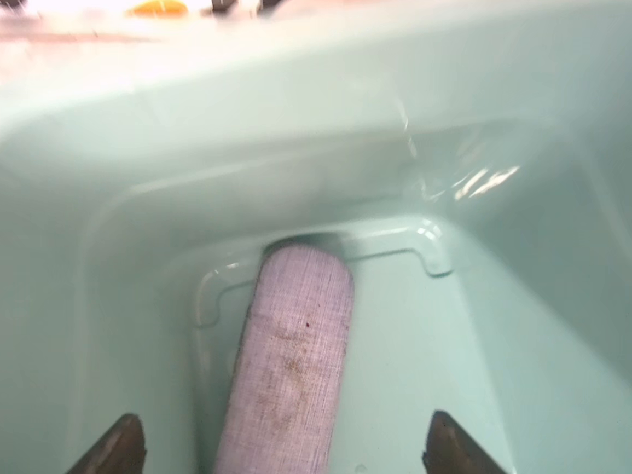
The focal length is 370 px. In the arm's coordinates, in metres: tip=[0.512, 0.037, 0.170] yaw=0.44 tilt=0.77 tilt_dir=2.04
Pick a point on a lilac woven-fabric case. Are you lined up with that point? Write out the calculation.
Lilac woven-fabric case: at (272, 456)
Going straight down, the gripper lands at: (292, 389)
Error right in the picture ≈ -0.011 m
Error up in the picture ≈ -0.030 m
Picture right, in the arm's axes = (cos(yaw), sin(yaw)) = (cos(0.44), sin(0.44)) = (0.905, 0.426)
Picture up, in the arm's axes = (-sin(yaw), cos(yaw)) = (-0.426, 0.905)
Move = error right × picture right + error up × picture up = -0.011 × (0.905, 0.426) + (-0.030) × (-0.426, 0.905) = (0.003, -0.032) m
Target = tip + move = (0.512, 0.037) + (0.003, -0.032) = (0.515, 0.005) m
Distance to move = √(0.003² + (-0.032)²) = 0.032 m
Lined up (within 0.02 m)? 0.032 ≥ 0.02, so no
